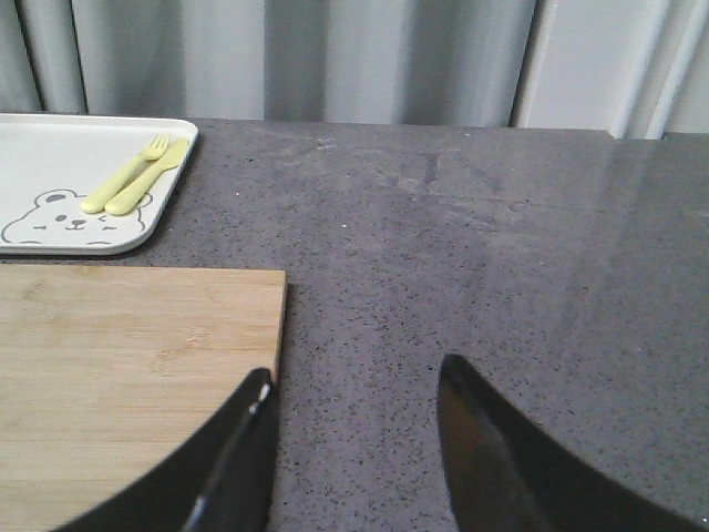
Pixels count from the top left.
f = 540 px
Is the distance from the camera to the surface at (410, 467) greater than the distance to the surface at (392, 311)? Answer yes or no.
no
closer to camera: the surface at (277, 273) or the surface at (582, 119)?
Of the surface at (277, 273) and the surface at (582, 119), nearest the camera position is the surface at (277, 273).
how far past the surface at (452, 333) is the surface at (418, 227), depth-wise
Seen from the camera, the surface at (418, 227) lies further off than the surface at (452, 333) by about 11.4 cm.
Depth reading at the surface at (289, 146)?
The distance between the lens and the surface at (289, 146) is 63.6 cm.
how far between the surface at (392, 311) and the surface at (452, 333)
The estimated distance from the surface at (452, 333) to the surface at (392, 311) is 4.6 cm.
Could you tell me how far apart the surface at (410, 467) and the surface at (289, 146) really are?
The surface at (410, 467) and the surface at (289, 146) are 42.5 cm apart.
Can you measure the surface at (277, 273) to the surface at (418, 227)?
distance from the surface at (277, 273) to the surface at (418, 227) is roughly 15.5 cm
